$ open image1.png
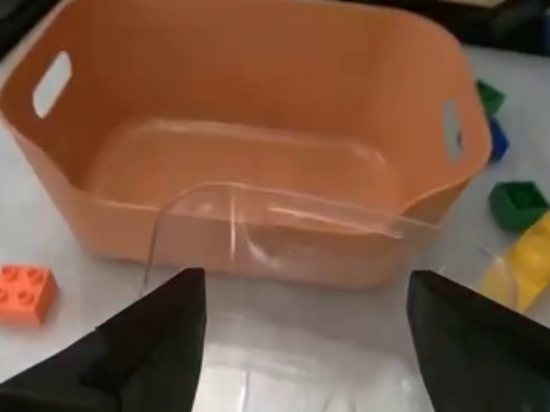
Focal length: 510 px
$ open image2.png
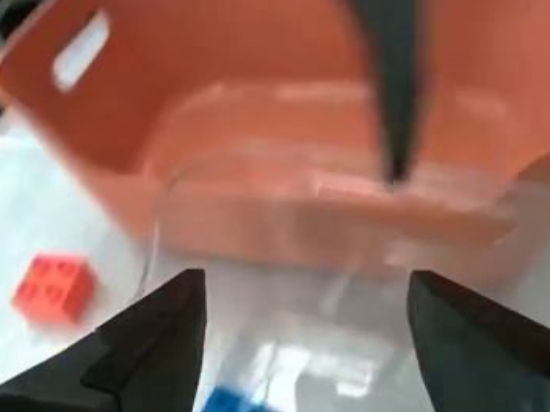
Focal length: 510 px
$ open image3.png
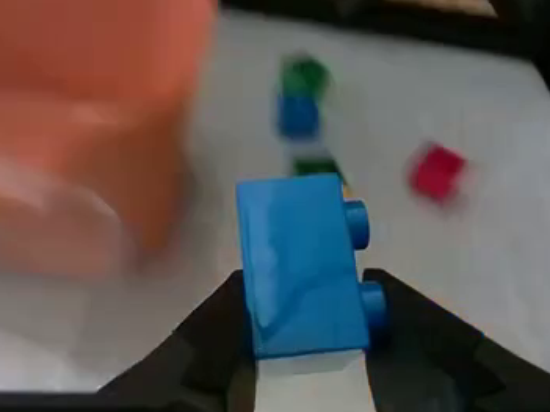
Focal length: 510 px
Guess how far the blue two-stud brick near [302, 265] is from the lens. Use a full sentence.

The z-distance from the camera to the blue two-stud brick near [302, 265] is 88 mm.

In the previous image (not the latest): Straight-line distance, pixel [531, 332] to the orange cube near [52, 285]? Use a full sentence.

Taking depth into account, pixel [531, 332] and the orange cube near [52, 285] are 248 mm apart.

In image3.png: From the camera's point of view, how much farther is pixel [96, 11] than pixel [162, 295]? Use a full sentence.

Pixel [96, 11] is more remote from the camera than pixel [162, 295] by 66 mm.

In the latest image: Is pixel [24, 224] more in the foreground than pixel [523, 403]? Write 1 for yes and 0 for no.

0

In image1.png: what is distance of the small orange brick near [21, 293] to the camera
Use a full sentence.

The range from the camera to the small orange brick near [21, 293] is 300 mm.

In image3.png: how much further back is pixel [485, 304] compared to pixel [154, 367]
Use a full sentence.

Along the optical axis, pixel [485, 304] lies beyond pixel [154, 367] by 248 mm.

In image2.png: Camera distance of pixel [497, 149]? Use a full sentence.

In camera coordinates, pixel [497, 149] has a depth of 318 mm.

